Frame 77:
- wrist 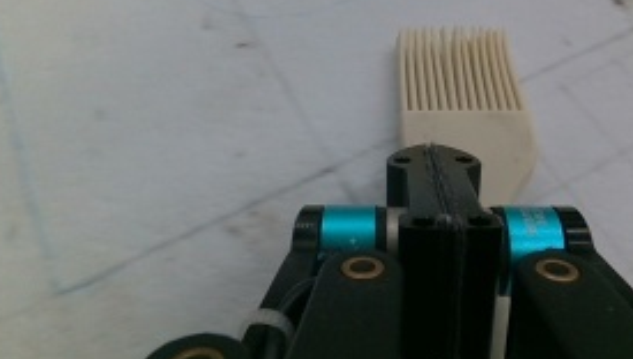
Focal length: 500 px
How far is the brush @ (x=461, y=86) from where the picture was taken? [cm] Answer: 11.7 cm, roughly.
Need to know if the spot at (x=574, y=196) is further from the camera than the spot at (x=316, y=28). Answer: No
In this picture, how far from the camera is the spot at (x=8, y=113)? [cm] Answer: It's 13.7 cm away.
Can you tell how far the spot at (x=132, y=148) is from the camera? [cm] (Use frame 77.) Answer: About 12.9 cm.
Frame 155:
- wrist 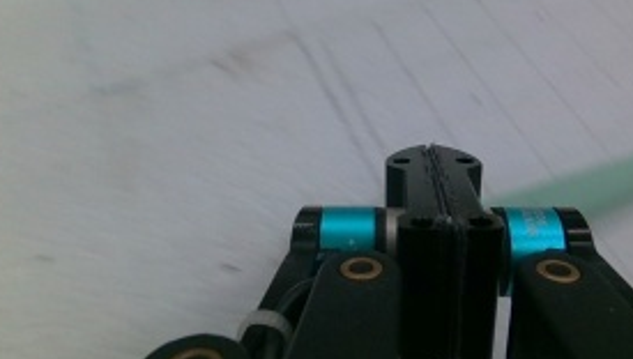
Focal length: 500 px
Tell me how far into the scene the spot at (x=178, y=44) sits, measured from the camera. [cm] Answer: Close to 17.1 cm.
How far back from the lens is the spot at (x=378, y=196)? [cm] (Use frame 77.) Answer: Looks like 11.5 cm.
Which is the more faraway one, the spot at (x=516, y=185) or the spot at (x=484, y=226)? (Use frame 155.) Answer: Farther: the spot at (x=516, y=185)
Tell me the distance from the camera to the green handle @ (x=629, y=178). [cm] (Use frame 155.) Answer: Somewhere near 13.0 cm.
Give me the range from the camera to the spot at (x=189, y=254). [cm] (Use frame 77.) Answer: The camera is 11.4 cm from the spot at (x=189, y=254).
